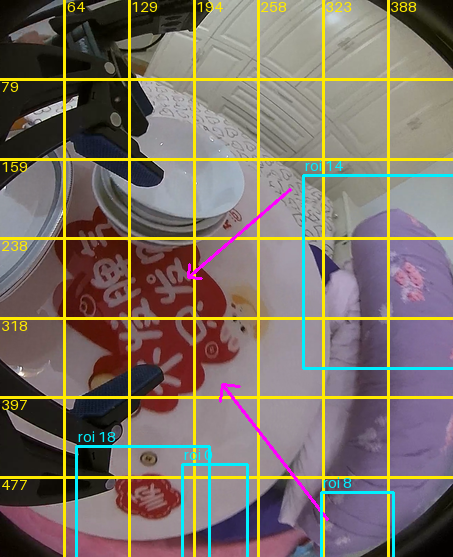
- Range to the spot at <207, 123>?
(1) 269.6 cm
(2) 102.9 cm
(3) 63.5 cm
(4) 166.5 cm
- 2
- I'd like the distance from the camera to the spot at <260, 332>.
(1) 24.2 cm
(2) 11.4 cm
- 1
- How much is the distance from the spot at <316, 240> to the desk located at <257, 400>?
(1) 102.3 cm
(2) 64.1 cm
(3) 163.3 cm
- 1
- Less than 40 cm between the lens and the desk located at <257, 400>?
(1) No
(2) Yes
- 2
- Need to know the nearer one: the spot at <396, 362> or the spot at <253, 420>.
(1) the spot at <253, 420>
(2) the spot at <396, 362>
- 1
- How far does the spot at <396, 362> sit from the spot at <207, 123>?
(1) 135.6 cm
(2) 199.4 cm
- 1
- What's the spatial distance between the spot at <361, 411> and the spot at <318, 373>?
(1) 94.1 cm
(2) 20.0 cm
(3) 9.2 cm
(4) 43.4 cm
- 2
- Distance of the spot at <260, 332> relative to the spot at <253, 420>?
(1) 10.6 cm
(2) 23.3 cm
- 1
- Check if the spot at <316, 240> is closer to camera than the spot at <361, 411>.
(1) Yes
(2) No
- 2
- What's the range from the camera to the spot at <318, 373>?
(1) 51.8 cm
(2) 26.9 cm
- 2
